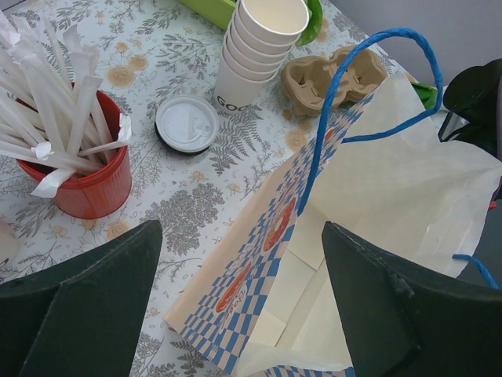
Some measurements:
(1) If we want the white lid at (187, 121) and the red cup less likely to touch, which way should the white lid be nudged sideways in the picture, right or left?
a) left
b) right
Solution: b)
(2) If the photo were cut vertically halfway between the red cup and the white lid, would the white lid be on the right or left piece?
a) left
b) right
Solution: b)
